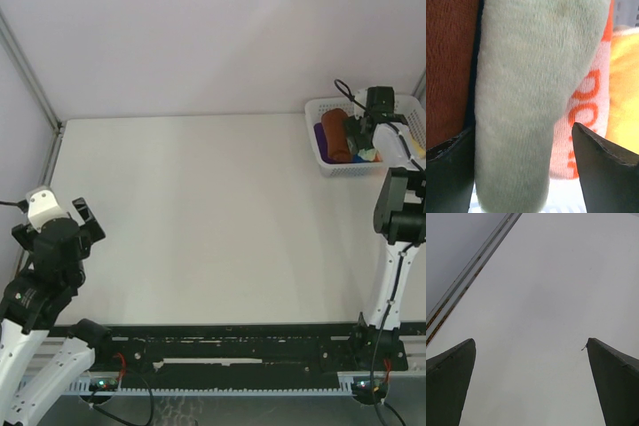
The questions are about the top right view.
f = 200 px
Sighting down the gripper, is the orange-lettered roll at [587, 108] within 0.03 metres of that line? No.
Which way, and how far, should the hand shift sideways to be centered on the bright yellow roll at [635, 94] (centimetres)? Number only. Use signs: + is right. 10.7
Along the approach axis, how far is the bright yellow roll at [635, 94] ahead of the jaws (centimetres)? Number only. 4.8
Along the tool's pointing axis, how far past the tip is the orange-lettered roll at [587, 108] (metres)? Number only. 0.016
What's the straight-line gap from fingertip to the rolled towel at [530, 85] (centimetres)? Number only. 5.6
